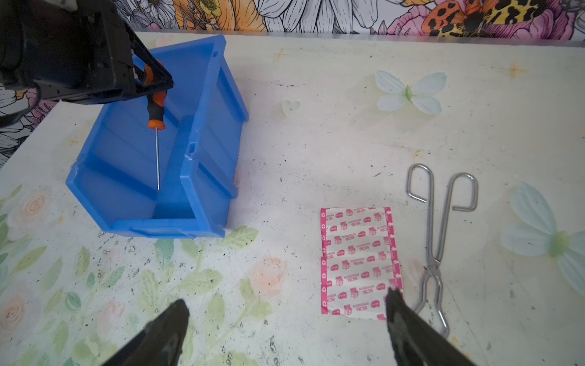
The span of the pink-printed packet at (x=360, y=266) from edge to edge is 3.4 inches.
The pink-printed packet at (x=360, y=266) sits 9.3 inches from the camera.
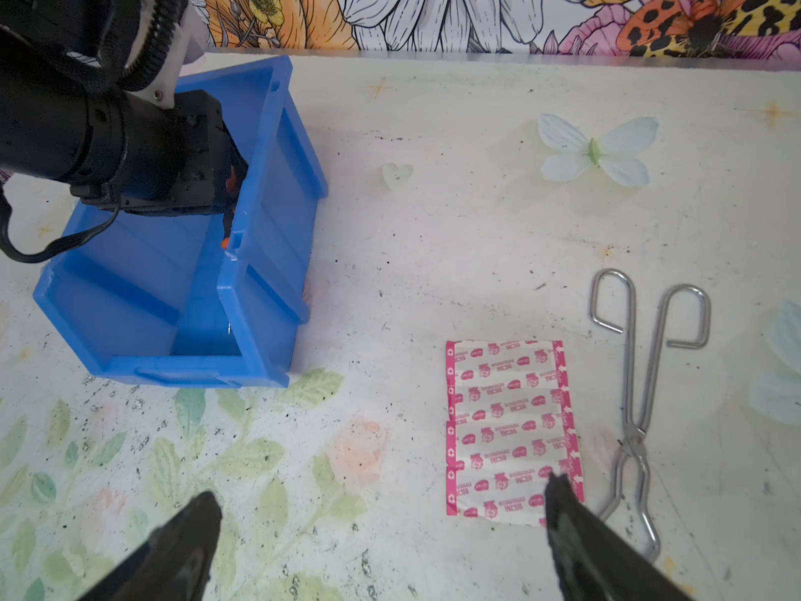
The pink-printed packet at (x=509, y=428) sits 9.4 inches from the camera.
